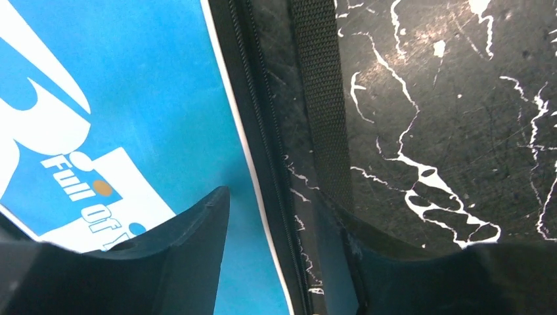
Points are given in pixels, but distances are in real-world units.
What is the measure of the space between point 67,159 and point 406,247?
16.9 centimetres

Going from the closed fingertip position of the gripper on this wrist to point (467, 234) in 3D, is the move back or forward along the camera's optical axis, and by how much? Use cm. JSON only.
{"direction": "forward", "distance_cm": 2.7}

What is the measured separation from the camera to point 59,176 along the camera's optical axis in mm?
161

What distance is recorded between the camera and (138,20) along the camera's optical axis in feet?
0.39

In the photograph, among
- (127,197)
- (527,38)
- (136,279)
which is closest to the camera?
(136,279)

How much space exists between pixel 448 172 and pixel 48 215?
0.784 feet

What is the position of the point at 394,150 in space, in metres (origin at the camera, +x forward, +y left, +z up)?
(0.152, -0.065, 0.005)

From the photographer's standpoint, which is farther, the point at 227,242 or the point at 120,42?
the point at 227,242

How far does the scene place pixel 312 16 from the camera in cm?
12.3

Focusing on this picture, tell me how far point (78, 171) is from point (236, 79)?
0.11 meters

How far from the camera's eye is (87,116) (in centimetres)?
14.1

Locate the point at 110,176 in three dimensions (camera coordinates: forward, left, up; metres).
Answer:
(0.158, 0.090, -0.009)

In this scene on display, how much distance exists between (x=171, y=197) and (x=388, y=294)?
5.29 inches

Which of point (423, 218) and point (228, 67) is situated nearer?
point (228, 67)

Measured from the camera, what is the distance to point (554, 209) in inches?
6.39

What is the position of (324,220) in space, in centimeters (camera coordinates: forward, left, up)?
(11.0, -2.0, -2.3)

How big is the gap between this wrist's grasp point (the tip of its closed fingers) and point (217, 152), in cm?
3.4

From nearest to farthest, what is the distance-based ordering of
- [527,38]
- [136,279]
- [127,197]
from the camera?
[136,279]
[527,38]
[127,197]

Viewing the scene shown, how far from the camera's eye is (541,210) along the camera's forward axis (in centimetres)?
16.4

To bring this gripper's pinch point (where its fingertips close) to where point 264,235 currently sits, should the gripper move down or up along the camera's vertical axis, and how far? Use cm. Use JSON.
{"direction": "down", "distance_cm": 2.7}

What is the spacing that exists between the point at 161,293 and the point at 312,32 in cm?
11.5

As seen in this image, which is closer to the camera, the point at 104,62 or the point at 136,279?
the point at 136,279

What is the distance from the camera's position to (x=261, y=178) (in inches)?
5.93

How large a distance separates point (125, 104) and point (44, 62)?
40mm

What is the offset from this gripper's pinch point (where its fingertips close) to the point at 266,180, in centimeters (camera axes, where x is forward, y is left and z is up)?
(0.5, 0.2, 0.7)

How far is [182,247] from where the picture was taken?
3.00 inches

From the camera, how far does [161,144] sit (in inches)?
5.71
